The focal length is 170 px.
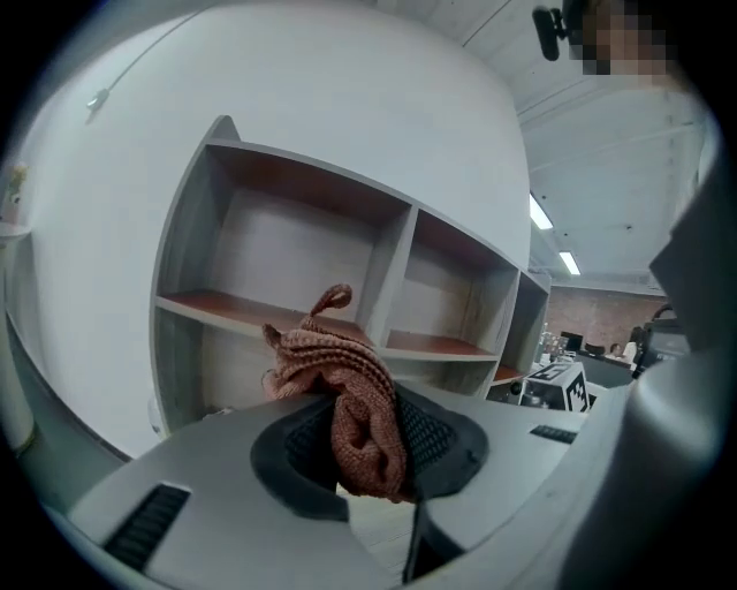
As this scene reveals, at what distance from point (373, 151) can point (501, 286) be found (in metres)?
0.449

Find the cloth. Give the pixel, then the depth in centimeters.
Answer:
[343, 375], 9.5 centimeters

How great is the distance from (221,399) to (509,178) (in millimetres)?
1144

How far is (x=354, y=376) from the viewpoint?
0.094 meters

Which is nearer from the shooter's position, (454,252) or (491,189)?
(454,252)

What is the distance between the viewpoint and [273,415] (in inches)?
2.54

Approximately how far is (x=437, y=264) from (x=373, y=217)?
202 mm

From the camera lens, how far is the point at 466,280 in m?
0.445

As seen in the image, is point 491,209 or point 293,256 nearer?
point 293,256

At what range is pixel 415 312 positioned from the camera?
1.310ft

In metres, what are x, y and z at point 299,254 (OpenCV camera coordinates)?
(-0.129, -0.076, 0.308)

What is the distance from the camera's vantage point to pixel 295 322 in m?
0.245

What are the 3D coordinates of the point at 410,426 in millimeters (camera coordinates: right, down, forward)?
(24, 76, 84)

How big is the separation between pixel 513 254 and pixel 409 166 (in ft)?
1.605

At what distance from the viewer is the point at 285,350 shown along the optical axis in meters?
0.099

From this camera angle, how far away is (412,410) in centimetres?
8.2

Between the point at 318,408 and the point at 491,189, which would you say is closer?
the point at 318,408

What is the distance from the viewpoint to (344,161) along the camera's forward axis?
32.8 centimetres
